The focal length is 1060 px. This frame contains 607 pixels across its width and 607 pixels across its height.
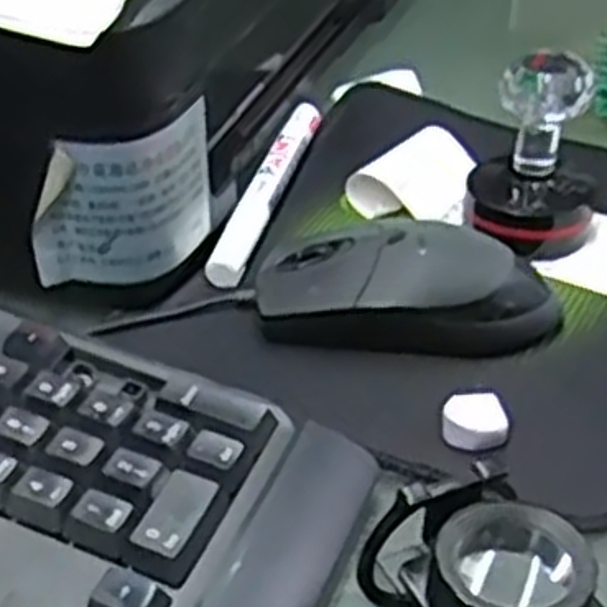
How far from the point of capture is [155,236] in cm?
41.5

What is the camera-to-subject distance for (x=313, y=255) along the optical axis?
0.42 meters

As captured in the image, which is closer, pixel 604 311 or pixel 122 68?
pixel 122 68

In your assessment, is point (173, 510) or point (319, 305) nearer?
point (173, 510)

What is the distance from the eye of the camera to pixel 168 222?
417mm

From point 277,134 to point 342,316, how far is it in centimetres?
16.2

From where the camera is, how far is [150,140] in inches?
15.59

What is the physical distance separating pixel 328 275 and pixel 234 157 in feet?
0.34

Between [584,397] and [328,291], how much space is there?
0.323 feet

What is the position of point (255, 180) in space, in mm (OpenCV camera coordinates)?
(-22, -55, 489)

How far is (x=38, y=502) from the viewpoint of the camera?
294 millimetres

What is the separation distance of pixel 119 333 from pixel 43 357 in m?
0.07

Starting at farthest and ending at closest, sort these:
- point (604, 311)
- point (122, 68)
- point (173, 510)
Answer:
point (604, 311) > point (122, 68) > point (173, 510)

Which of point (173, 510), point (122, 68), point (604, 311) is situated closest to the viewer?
point (173, 510)

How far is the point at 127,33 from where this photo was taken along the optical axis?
37.1 cm

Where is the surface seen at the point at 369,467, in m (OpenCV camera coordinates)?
(0.021, 0.054, 0.349)

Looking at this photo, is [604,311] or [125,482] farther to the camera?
[604,311]

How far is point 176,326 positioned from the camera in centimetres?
42.0

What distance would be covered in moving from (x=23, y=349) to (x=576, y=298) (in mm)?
224

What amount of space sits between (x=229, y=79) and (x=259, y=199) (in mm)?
165

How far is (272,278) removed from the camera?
0.42 metres

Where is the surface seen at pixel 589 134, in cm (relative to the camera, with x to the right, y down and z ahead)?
(14.3, -8.4, 56.3)

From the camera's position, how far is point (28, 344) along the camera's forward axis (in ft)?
1.14
